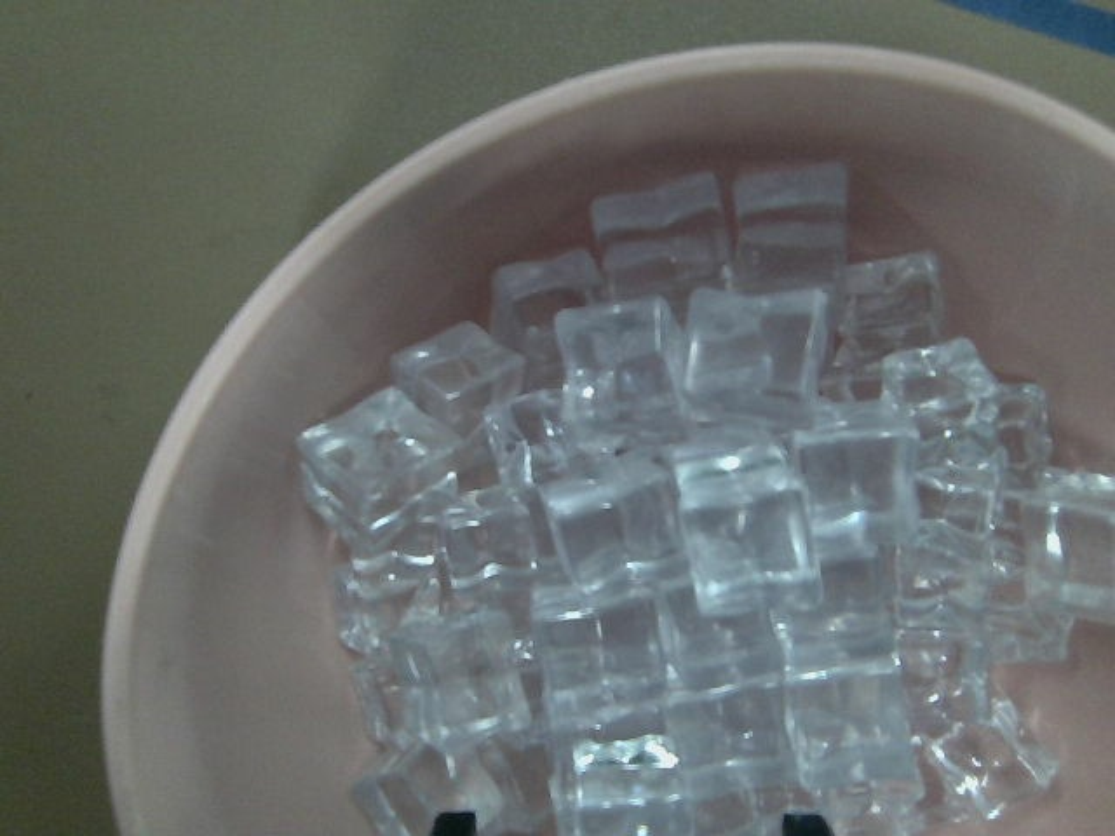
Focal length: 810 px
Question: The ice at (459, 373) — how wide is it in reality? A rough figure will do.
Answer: Approx. 2 cm.

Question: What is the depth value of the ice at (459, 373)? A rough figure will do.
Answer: Approx. 16 cm.

